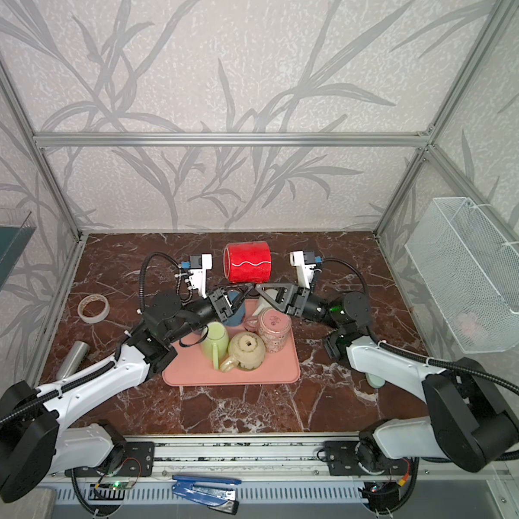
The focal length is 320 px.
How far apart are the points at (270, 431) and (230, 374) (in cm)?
16.8
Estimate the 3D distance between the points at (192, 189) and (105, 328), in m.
0.551
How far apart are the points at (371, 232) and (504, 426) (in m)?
0.932
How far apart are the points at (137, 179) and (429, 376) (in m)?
0.970
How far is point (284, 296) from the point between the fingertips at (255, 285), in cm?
6.6
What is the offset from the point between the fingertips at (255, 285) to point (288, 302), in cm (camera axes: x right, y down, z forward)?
6.6, 3.3, -2.7
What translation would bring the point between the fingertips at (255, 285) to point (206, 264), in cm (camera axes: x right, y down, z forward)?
-10.7, -4.7, -4.4
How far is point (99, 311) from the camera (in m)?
1.018
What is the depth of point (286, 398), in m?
0.849
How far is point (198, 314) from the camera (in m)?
0.636
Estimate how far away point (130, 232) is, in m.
1.251
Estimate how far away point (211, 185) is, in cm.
113.0
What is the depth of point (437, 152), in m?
0.951
